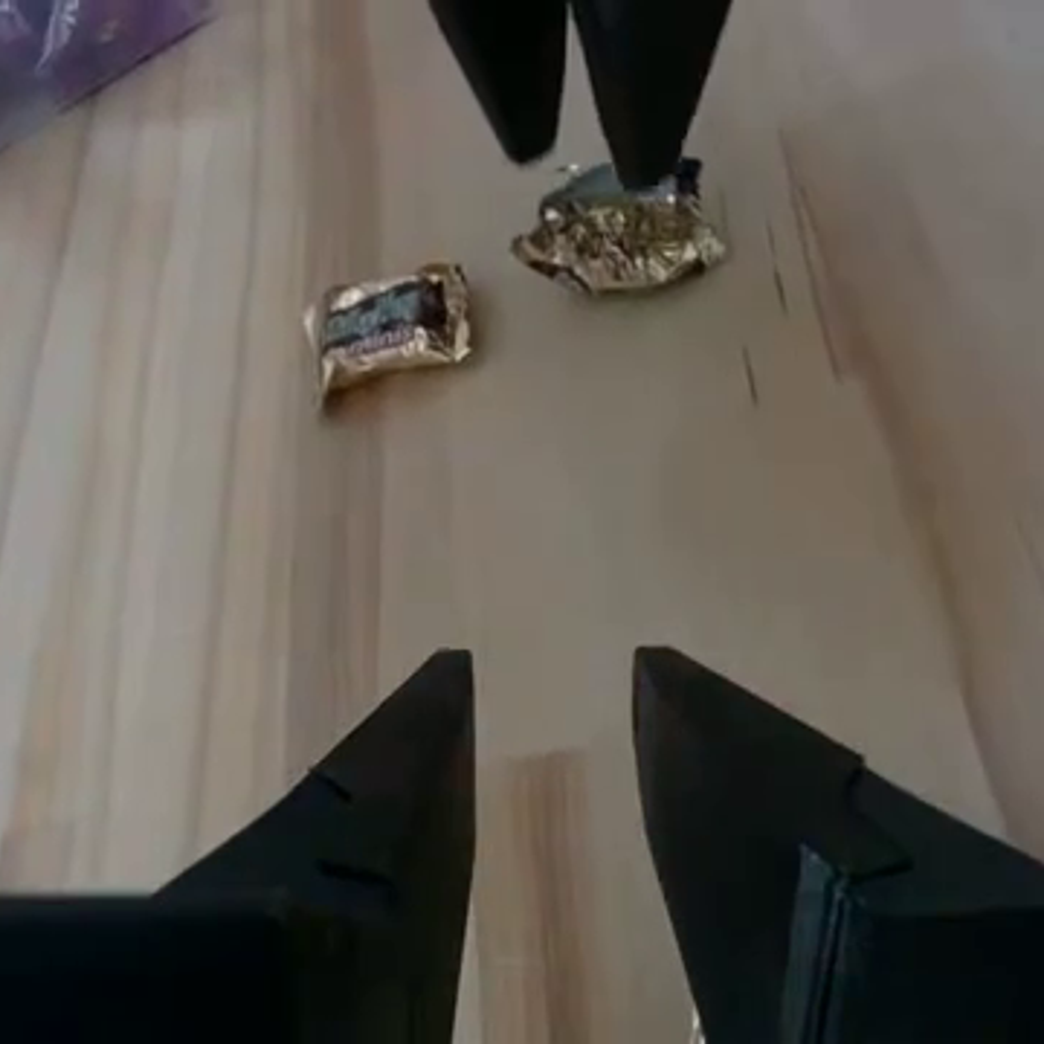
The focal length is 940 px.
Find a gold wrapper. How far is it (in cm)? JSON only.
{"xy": [619, 242], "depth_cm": 21.7}
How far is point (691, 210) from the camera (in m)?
0.216
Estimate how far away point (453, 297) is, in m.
0.241
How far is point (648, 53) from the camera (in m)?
0.161
